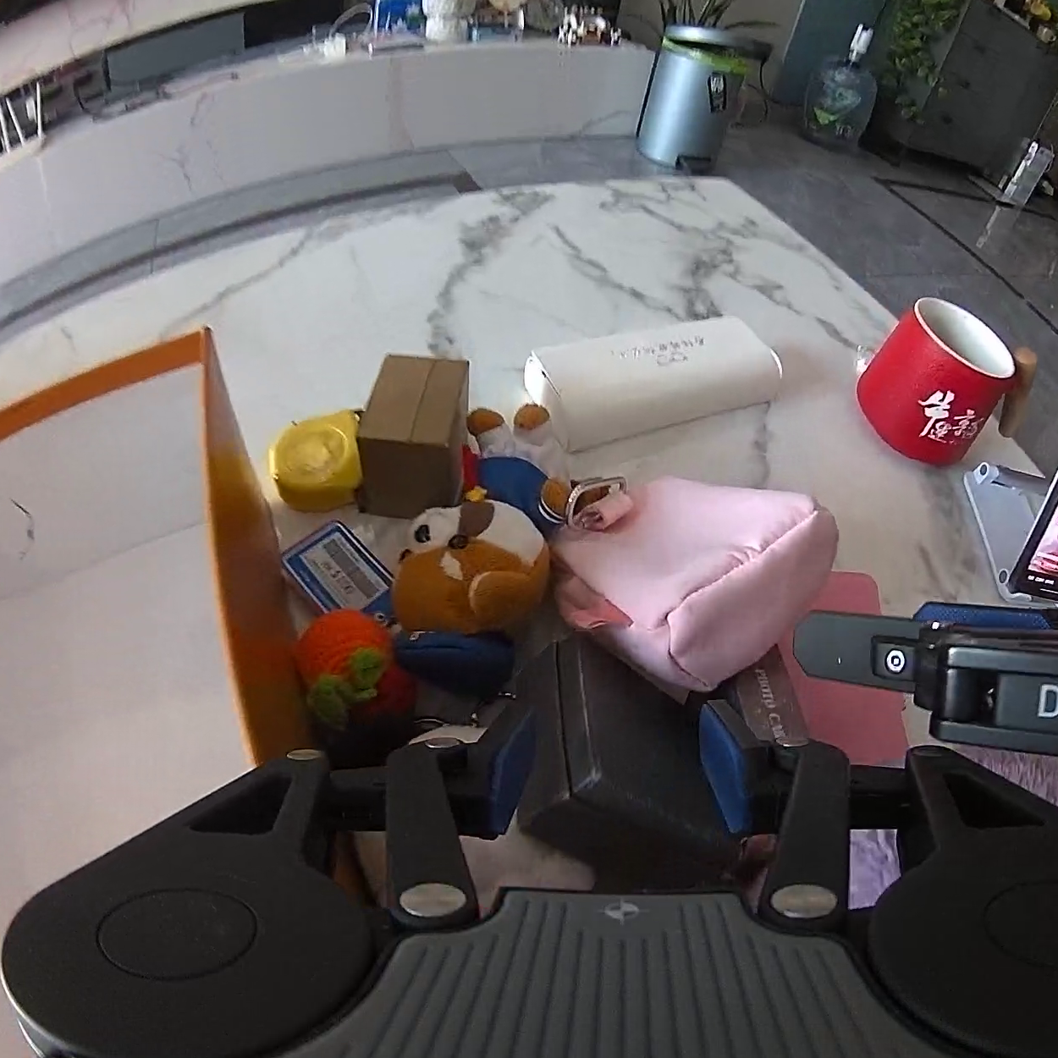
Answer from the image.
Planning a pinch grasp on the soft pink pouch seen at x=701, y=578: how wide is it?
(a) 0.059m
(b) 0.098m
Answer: (b) 0.098m
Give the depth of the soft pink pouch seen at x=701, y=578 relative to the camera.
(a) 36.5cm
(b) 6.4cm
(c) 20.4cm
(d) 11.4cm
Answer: (c) 20.4cm
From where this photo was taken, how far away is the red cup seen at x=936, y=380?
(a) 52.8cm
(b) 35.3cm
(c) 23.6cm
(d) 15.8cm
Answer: (b) 35.3cm
